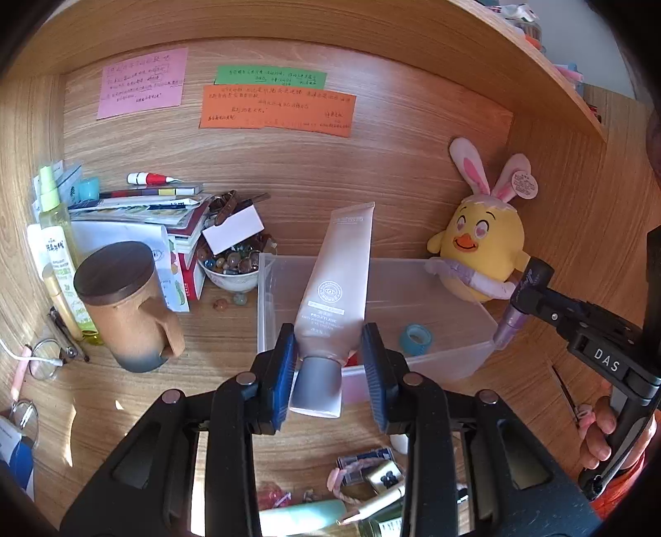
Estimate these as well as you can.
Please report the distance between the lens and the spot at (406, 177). 38.3 cm
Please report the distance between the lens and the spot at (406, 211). 41.9 cm
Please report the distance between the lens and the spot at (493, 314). 37.9 cm
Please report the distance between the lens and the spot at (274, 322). 29.6 cm
